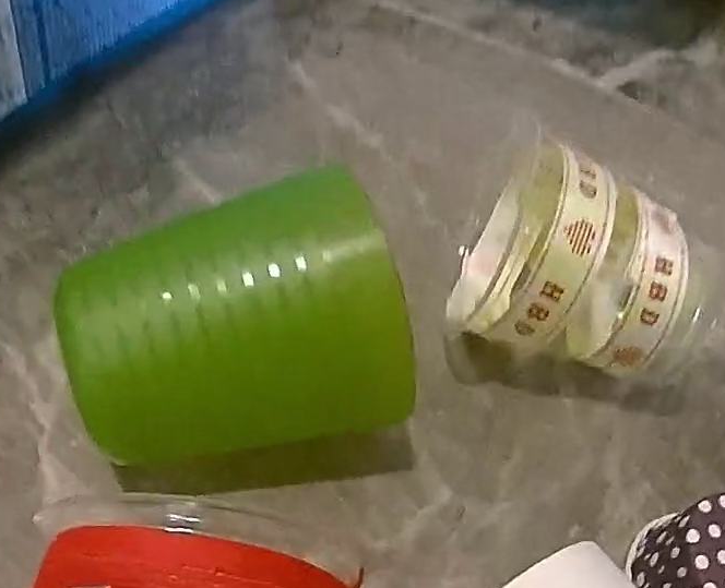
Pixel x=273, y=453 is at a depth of 23.1 centimeters.
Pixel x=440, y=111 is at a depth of 35.7 centimeters.
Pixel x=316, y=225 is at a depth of 19.6 centimeters.
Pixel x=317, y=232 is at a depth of 19.5 centimeters.
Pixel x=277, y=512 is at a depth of 21.8 centimeters.
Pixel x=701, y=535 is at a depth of 20.1 centimeters.
